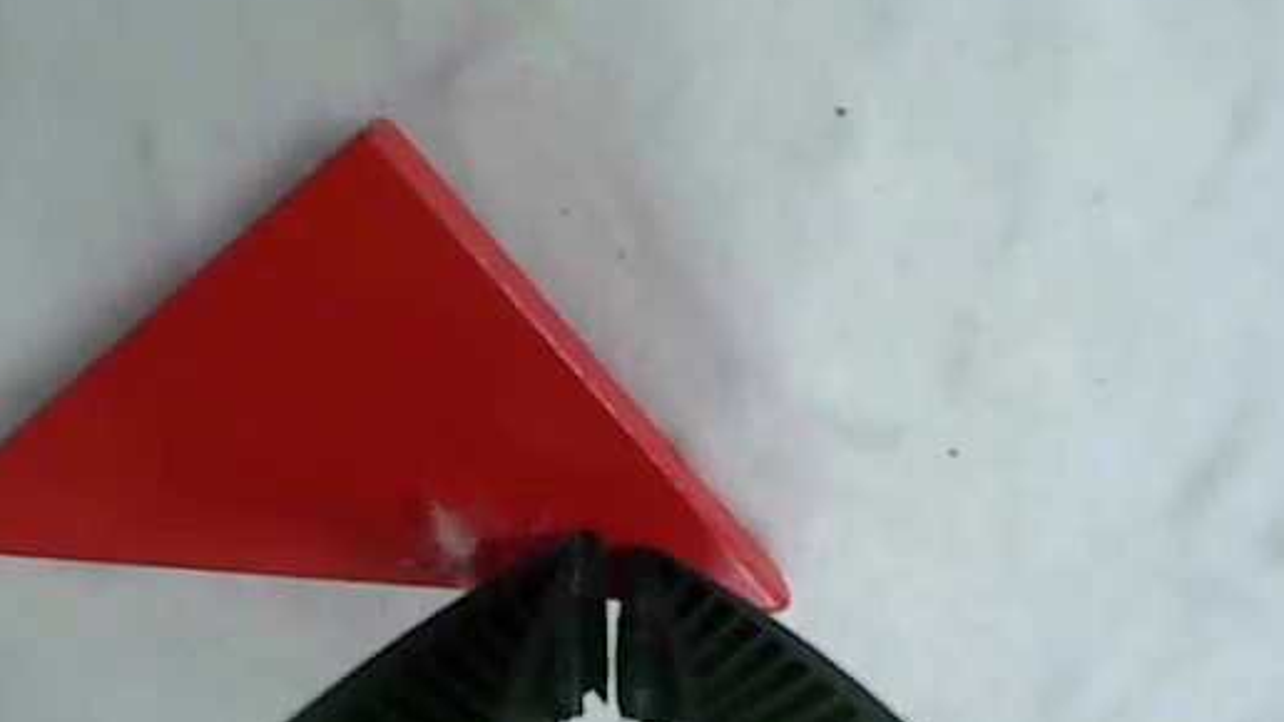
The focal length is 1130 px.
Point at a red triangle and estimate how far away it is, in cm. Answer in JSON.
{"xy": [362, 402], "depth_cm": 11.3}
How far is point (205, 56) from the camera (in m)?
0.112
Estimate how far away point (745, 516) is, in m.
0.129
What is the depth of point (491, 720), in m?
0.095
